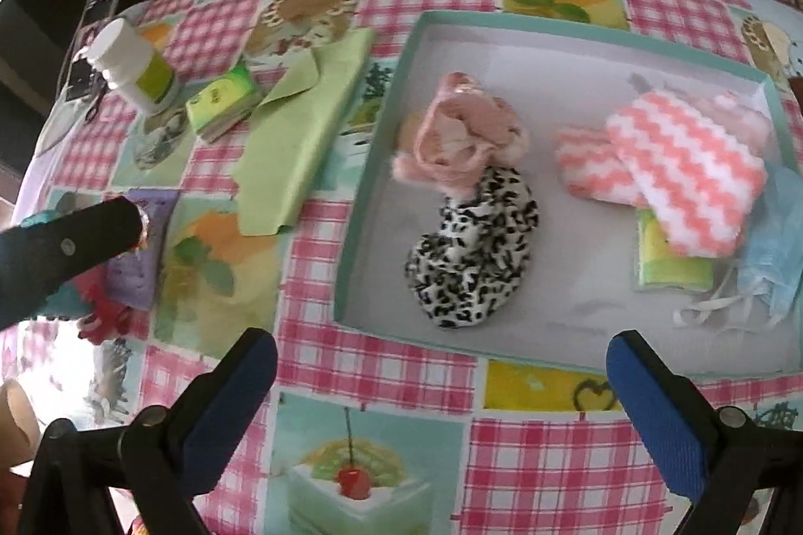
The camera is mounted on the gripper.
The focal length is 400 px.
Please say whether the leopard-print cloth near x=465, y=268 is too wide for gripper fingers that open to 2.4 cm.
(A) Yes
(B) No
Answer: A
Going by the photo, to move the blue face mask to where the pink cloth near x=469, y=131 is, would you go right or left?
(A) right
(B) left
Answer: B
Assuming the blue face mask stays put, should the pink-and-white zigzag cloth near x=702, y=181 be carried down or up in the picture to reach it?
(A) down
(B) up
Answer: A
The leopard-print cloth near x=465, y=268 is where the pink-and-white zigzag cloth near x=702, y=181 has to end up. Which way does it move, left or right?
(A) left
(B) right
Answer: A
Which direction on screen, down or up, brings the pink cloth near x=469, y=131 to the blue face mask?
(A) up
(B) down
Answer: B
